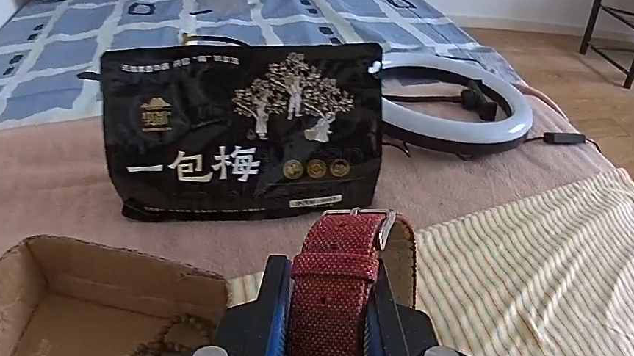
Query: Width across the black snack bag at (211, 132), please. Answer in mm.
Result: 147
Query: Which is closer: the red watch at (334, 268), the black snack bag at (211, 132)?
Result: red watch
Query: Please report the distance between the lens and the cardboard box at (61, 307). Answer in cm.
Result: 28.8
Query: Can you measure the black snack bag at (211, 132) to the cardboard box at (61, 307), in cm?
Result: 18.8
